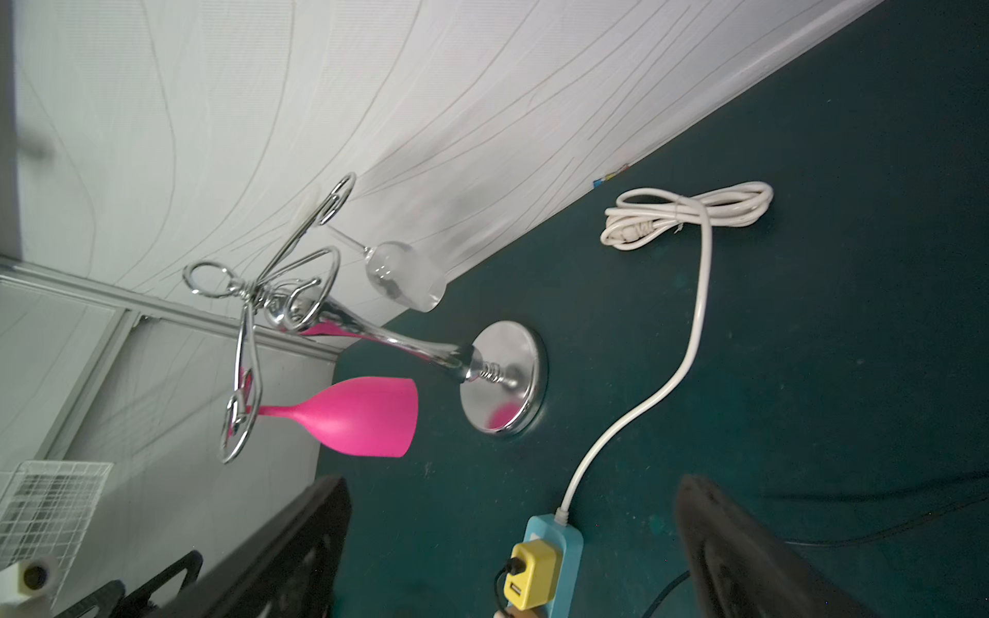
Ignoring sideways offset, the blocky plastic yellow adapter at (530, 586) is ahead of the fingertips along the gripper's axis by 106 mm.
Aligning the fingers with the blocky plastic yellow adapter at (530, 586), as seen in the wrist camera, takes a vertical move of 257 mm down.
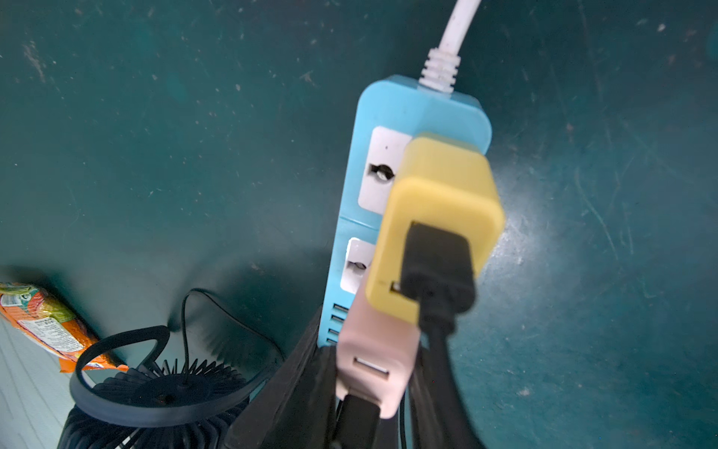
Ignoring sideways offset, the light-blue power strip at (397, 105) is ahead of the fingertips along the gripper's axis by 32 mm.
Aligning the fingers with the yellow plug block at (445, 195), as seen in the wrist camera, takes a vertical move of 64 mm up.
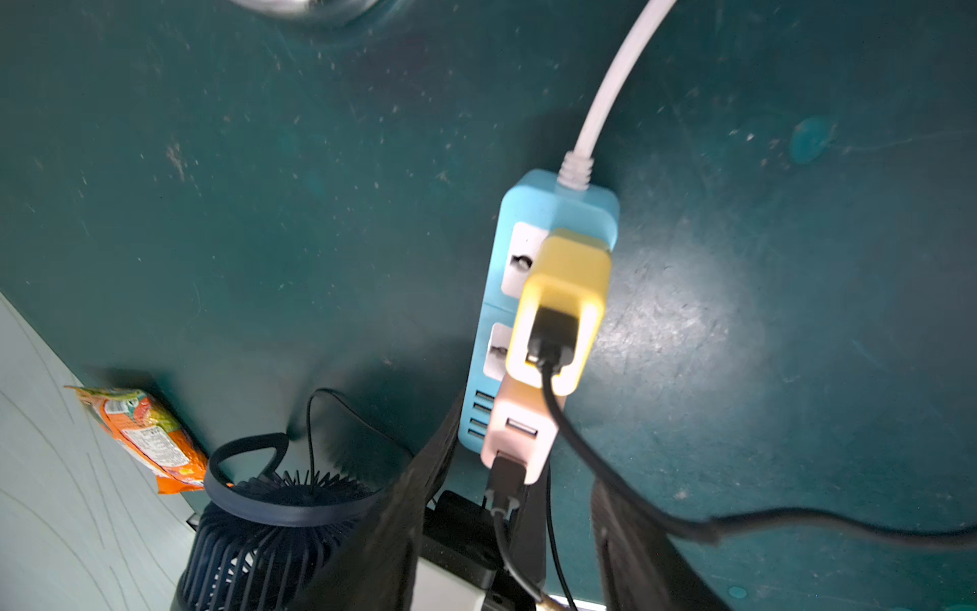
Ignoring sideways offset, the yellow plug block at (568, 281) is ahead of the fingertips along the gripper's axis by 38 mm.
Aligning the fingers with the light-blue power strip at (541, 206), as seen in the wrist camera, takes a vertical move of 57 mm up.
